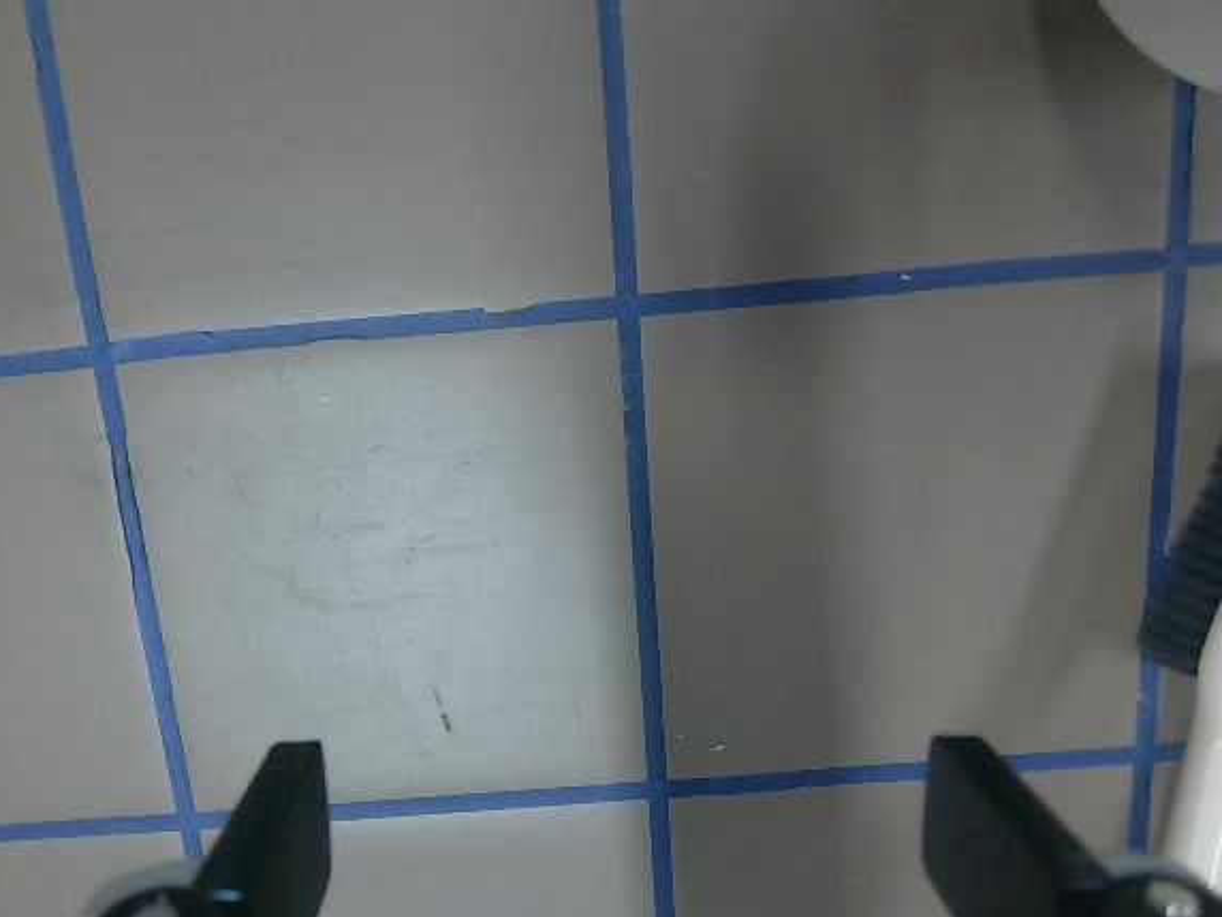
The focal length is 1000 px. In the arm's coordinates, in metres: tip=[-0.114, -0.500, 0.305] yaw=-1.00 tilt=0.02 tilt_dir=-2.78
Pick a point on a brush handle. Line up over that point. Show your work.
Brush handle: pixel (1191, 817)
Going straight down, the gripper lands at: (598, 446)
Gap right in the picture ≈ 0.262 m
Gap up in the picture ≈ -0.162 m
Picture right, in the arm's axes = (cos(yaw), sin(yaw)) = (cos(-1.00), sin(-1.00)) = (0.540, -0.841)
Picture up, in the arm's axes = (-sin(yaw), cos(yaw)) = (0.841, 0.540)
Move = gap right · picture right + gap up · picture up = 0.262 · (0.540, -0.841) + (-0.162) · (0.841, 0.540) = (0.005, -0.308) m
New position = tip + move = (-0.114, -0.500) + (0.005, -0.308) = (-0.109, -0.808) m
Length of the move = √(0.005² + (-0.308)²) = 0.308 m
Lined up before moving (within 0.02 m)? 0.308 ≥ 0.02, so no
